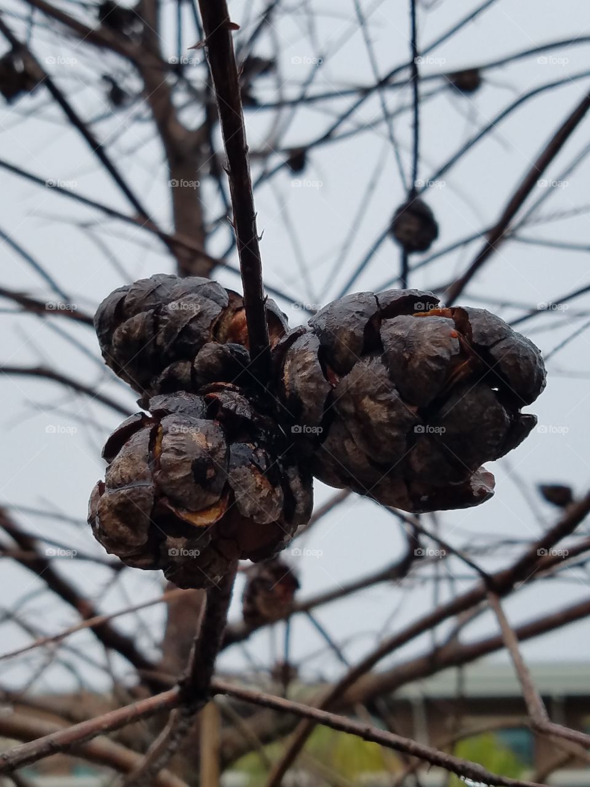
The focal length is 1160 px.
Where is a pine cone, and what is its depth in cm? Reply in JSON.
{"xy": [409, 396], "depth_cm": 18.4}
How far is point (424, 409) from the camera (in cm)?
18.5
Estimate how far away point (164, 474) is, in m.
0.18
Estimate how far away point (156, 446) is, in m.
0.19
